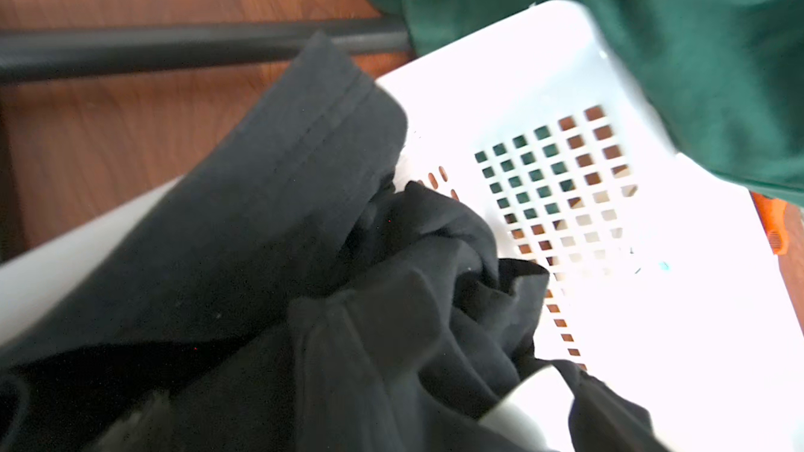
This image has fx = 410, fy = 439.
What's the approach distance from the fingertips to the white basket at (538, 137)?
14.5 cm
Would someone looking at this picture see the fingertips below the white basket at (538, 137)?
yes
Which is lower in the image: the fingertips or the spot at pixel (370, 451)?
the spot at pixel (370, 451)
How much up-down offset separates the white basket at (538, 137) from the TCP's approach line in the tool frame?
0.2 cm up
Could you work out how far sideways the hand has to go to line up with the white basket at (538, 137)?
9.0 cm to the right
